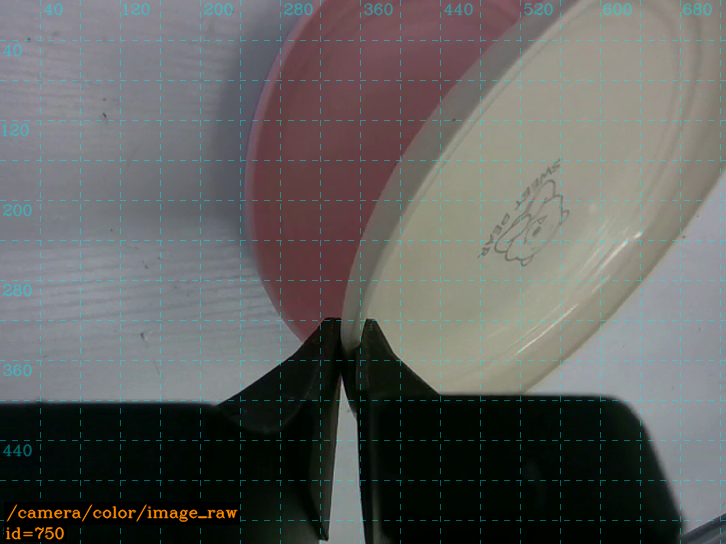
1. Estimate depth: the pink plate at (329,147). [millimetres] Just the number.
193
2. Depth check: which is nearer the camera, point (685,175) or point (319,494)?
point (319,494)
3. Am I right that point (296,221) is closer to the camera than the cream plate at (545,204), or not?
No
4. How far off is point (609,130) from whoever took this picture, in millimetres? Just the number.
165
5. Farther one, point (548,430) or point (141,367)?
point (141,367)
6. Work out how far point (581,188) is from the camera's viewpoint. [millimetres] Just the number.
178
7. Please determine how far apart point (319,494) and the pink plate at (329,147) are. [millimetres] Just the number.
157
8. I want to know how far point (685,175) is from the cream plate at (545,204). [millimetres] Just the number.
77
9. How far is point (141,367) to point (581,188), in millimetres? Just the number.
206
